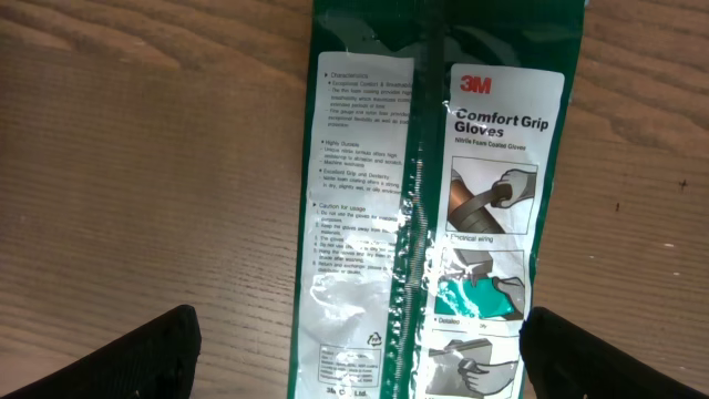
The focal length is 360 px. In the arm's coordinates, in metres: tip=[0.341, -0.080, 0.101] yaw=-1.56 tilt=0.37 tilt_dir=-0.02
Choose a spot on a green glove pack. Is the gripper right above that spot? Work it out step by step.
Green glove pack: at (441, 75)
Spot straight below the gripper: (352, 247)
Offset right in the image ≈ 0.043 m
Offset up in the image ≈ 0.090 m
Image right, in the arm's axes = (cos(yaw), sin(yaw)) = (cos(-1.56), sin(-1.56)) = (0.011, -1.000)
Image up, in the arm's axes = (-sin(yaw), cos(yaw)) = (1.000, 0.011)
Move = offset right · image right + offset up · image up = 0.043 · (0.011, -1.000) + 0.090 · (1.000, 0.011) = (0.090, -0.042) m
Target = tip + move = (0.341, -0.080) + (0.090, -0.042) = (0.431, -0.122) m
Length of the move = √(0.090² + (-0.042)²) = 0.099 m
Lined up (within 0.02 m)? 0.099 ≥ 0.02, so no
